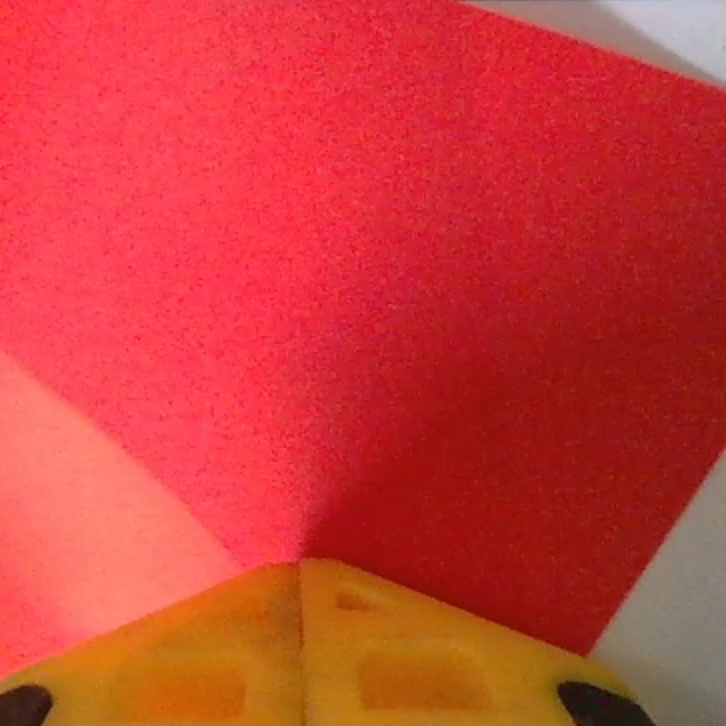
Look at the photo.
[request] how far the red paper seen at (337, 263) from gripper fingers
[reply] 42 millimeters
